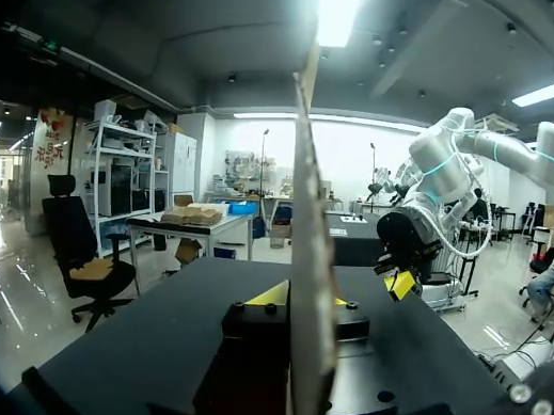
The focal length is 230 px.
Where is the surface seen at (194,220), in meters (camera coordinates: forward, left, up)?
(1.410, 0.542, -0.085)

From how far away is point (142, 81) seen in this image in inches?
110.63

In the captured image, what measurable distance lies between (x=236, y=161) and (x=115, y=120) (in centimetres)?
304.5

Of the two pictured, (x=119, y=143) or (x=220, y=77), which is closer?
(x=119, y=143)

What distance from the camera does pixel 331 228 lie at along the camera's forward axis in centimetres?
139.6

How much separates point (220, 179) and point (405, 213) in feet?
15.728

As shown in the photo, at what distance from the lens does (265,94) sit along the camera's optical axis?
4416 millimetres

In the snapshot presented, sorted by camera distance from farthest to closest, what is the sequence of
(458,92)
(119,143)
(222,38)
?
(458,92) > (222,38) > (119,143)

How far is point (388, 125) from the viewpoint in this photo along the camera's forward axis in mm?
4492

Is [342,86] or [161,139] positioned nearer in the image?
[161,139]

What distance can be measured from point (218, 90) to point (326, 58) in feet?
8.265

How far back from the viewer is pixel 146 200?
121.61 inches

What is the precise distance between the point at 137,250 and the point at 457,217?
13.047 feet

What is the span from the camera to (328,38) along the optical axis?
68.68 inches

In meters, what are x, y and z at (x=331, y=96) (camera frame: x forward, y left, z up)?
(4.268, -1.126, 2.372)

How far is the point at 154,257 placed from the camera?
2.724 meters

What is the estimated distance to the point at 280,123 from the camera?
4.890 metres

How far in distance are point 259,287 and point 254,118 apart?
4.964 metres

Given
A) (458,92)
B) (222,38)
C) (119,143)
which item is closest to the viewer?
(119,143)

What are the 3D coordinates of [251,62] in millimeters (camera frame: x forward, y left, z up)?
(3567, 534, 2717)

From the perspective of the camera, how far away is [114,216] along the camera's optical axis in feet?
7.562

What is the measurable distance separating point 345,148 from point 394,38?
9.015 ft

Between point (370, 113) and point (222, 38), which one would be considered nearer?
point (222, 38)
